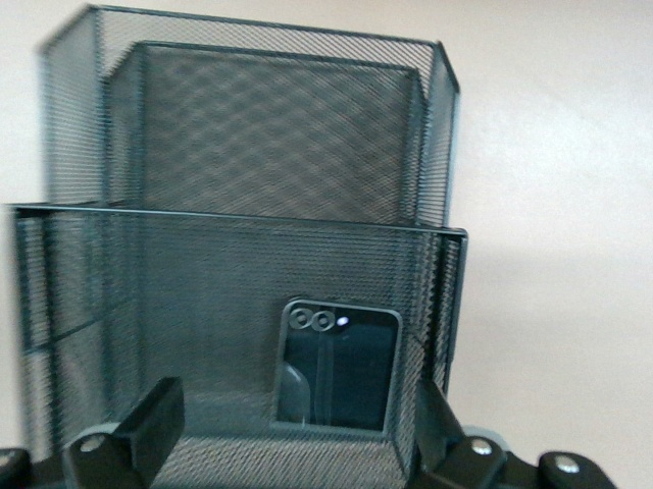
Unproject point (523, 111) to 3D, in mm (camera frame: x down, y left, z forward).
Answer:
(-127, -183, 368)

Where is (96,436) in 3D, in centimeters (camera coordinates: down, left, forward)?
(5.5, 6.7, 11.2)

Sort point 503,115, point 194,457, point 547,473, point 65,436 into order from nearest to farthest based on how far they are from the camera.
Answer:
point 547,473
point 65,436
point 194,457
point 503,115

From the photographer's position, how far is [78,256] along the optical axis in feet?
0.832

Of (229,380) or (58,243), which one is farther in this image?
(229,380)

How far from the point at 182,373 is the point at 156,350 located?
32 mm

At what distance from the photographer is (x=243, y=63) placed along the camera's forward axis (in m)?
0.344

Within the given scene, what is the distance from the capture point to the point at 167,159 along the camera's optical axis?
351 mm

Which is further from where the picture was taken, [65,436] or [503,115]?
[503,115]

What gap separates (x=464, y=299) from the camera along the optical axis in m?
0.391

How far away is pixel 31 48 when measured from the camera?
13.10 inches

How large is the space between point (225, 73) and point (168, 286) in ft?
0.652

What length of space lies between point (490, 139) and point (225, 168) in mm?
247

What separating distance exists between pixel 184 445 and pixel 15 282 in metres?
0.183

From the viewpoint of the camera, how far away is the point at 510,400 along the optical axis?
1.346 feet

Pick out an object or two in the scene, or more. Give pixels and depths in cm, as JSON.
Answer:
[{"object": "small black phone", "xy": [336, 369], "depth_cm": 24.0}]

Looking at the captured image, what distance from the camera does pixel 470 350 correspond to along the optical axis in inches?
15.71

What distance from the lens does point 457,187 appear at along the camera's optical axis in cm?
37.5
